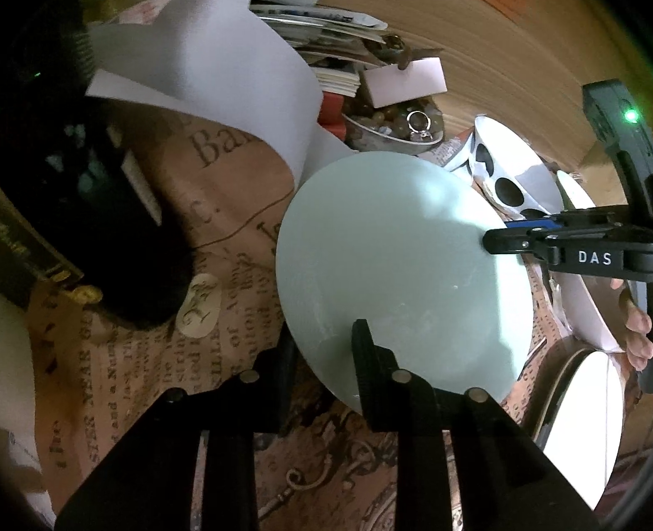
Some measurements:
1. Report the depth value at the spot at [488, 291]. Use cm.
around 16 cm
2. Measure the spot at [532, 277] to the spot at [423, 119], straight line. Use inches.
around 7 in
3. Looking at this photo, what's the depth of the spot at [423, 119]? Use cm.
around 18 cm
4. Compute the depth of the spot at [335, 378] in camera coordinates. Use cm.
around 11 cm
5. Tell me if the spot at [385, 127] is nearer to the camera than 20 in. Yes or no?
yes
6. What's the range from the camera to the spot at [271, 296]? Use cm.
around 13 cm
